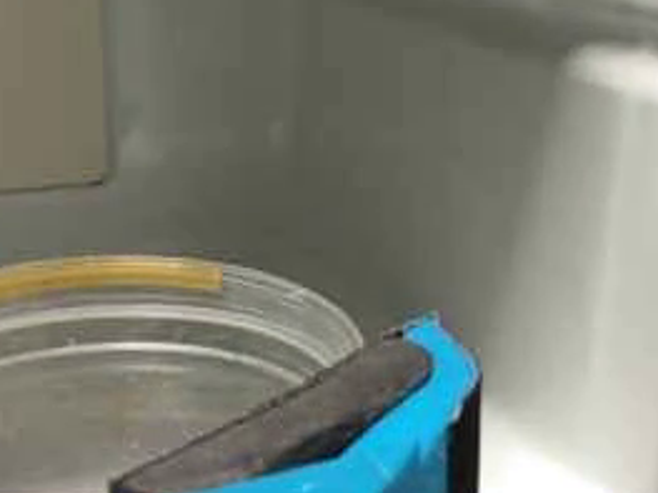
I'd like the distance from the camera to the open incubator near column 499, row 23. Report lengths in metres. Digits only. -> 0.386
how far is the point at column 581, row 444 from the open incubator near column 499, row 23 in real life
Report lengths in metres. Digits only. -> 0.145
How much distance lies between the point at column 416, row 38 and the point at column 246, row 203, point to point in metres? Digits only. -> 0.141
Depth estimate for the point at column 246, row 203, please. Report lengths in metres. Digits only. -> 0.545
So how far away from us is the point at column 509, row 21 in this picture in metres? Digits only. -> 0.380
